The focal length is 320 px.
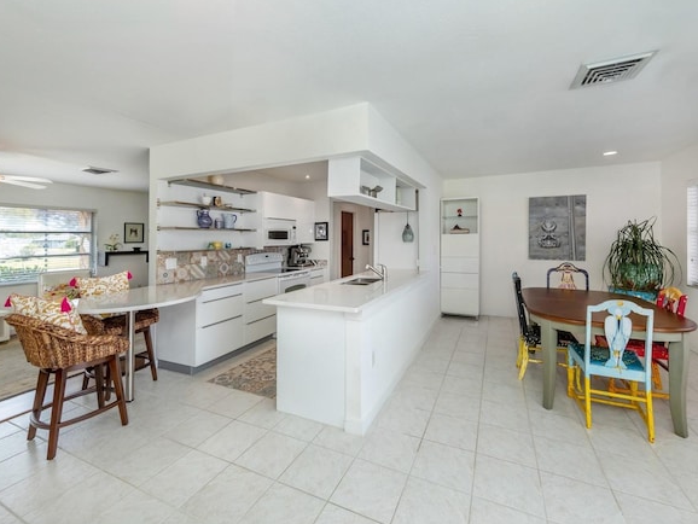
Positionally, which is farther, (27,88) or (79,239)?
(79,239)

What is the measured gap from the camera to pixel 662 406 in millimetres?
2493

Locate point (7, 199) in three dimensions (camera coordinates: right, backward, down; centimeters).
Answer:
(-522, -491, -95)

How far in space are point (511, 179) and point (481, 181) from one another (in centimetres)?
46

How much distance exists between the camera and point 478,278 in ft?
16.9

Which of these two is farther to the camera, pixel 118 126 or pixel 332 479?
pixel 118 126

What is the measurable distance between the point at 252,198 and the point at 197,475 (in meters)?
3.52

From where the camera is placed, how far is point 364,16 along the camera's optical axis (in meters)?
1.53

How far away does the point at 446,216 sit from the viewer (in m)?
5.53

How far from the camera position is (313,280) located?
5.15 meters

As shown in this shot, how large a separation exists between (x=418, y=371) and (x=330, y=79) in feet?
8.81

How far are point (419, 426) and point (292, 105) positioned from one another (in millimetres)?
2611

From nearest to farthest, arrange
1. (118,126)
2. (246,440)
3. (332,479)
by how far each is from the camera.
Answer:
(332,479)
(246,440)
(118,126)

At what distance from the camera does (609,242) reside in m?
4.69

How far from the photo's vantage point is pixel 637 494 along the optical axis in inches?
63.9

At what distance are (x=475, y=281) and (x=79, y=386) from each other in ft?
16.7

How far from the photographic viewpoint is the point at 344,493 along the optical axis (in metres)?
1.66

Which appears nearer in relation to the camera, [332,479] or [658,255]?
[332,479]

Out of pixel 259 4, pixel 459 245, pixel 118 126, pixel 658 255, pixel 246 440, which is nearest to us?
pixel 259 4

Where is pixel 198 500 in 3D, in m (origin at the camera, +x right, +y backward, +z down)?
(-0.77, -1.63, 1.23)

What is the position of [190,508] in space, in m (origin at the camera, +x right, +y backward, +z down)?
(-0.79, -1.57, 1.23)

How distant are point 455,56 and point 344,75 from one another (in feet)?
2.25

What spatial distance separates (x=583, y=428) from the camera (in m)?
2.22
